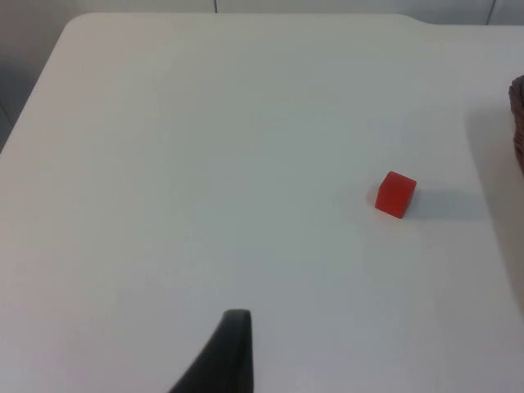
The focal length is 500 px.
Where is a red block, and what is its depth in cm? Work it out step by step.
Location: (396, 195)
Edge pixels: (387, 213), (403, 175)
Size in the image = sqrt((403 - 387)^2 + (213 - 175)^2) = 41 px
Actual size: about 4.0 cm
Depth = focal length * actual size / size in the image = 500 * 4.0 / 41 = 48.8 cm
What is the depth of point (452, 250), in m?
0.474
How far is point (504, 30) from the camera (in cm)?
70.4
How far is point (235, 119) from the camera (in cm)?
59.4
